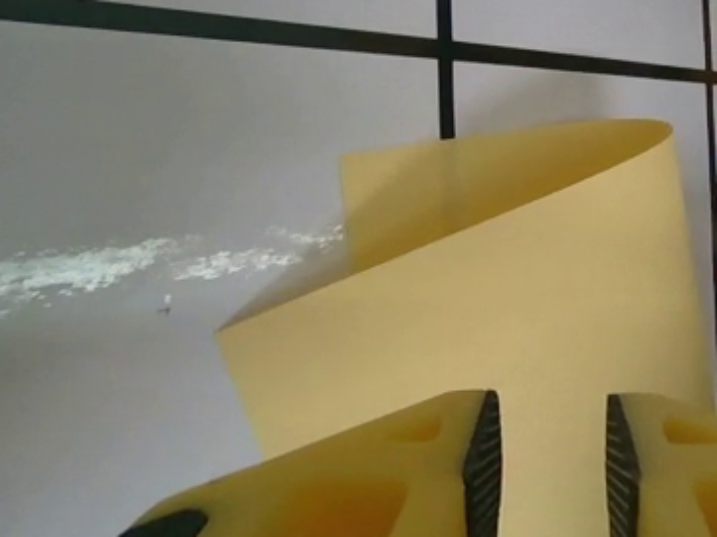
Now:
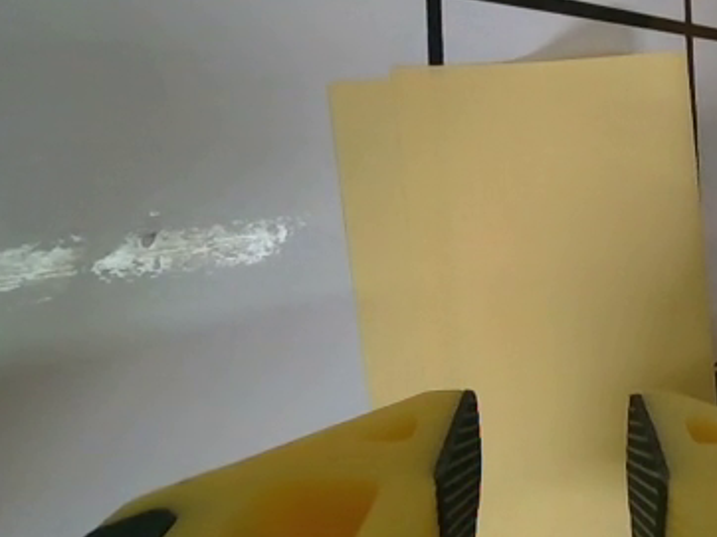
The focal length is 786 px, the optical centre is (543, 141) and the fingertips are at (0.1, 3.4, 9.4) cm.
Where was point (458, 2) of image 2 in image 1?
[470, 68]
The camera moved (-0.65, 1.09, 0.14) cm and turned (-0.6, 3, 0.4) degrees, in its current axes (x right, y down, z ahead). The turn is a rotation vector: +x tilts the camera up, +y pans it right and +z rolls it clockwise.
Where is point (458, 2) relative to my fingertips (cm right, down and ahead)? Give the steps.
Match in image 1: (470, 68)
Lens distortion: small
With the camera's turn undone = (470, 68) rotated by (0.6, -3, -0.4) degrees = (428, 60)
Parallax in y = 60 - 2 = 58 px
Pixels from centre = 60 - 141 = -81 px
Depth = (focal length * move down - pixels from centre * move ahead) / parallax = (786 * 1.09 - (-81) * 0.14) / 58 = (856.74 - (-11.34)) / 58 = 868.08 / 58 = 15.0 cm
Right of the camera = (x - centre x) * depth / focal length = (458 - 543) * 15.0 / 786 = -1.6 cm
Down from the camera = (y - centre y) * depth / focal length = (2 - 141) * 15.0 / 786 = -2.7 cm
From the fingertips = (right, down, depth) - fingertips = (-1.6, -2.7, 15.0) - (0.1, 3.4, 9.4) = (-1.7, -6.1, 5.6) cm
Between the fingers? no
